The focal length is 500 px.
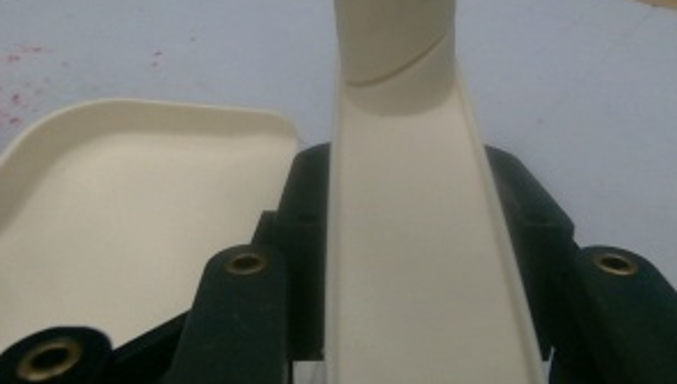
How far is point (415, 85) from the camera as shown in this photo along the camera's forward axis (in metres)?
0.10

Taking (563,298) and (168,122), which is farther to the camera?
(168,122)

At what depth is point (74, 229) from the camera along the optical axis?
0.19m

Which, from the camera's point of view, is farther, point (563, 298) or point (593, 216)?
point (593, 216)

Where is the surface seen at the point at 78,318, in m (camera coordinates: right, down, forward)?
(-0.084, 0.041, 0.166)

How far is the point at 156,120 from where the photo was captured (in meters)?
0.22

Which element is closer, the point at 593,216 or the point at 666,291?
the point at 666,291

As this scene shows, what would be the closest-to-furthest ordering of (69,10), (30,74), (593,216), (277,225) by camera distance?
(277,225), (593,216), (30,74), (69,10)

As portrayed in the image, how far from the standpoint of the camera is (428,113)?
10.3 cm

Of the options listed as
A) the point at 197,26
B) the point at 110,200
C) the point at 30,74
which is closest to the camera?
the point at 110,200

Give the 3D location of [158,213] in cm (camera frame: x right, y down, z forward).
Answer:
(-6.9, 0.8, 19.5)

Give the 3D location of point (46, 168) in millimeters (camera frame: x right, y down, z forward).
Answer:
(-115, -10, 201)

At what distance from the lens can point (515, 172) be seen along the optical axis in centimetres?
9.3

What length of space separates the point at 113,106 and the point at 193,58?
0.271 ft

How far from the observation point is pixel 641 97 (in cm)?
22.8

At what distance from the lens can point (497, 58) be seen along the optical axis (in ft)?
0.86

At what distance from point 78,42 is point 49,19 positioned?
5.1cm

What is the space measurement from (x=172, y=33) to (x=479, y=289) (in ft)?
0.96

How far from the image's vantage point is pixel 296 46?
28.5 cm

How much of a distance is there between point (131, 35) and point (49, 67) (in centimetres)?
5.1

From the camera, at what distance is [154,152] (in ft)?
0.71

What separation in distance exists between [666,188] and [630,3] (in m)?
0.17

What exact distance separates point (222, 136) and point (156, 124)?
0.03 m
